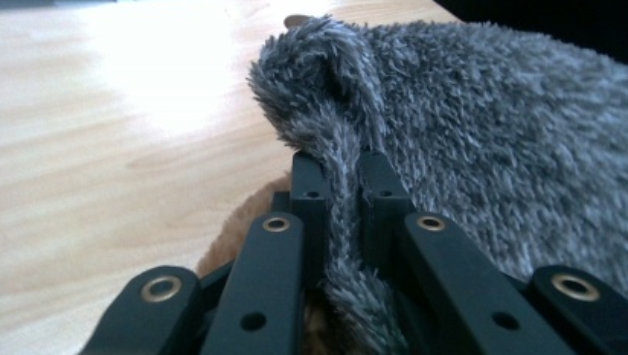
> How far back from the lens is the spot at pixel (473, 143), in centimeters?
14.1 cm.
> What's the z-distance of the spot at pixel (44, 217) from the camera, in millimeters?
192 mm.
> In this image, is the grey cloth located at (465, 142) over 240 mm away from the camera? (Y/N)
N.
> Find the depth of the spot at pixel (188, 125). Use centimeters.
25.7 cm.
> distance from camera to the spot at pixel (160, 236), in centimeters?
19.9 cm.
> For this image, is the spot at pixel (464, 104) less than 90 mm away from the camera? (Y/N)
N.
